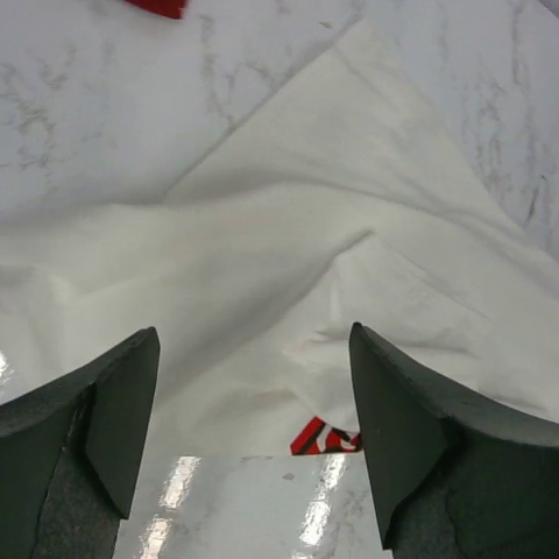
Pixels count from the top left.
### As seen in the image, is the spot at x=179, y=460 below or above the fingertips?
Below.

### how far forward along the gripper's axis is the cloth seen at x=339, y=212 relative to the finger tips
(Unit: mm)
233 mm.

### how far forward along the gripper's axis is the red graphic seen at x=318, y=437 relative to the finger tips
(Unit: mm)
74 mm.

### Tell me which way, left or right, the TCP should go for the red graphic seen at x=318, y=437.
Right.

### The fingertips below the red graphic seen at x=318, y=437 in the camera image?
No.

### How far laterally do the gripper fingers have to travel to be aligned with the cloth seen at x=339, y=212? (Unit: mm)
77 mm to the right.

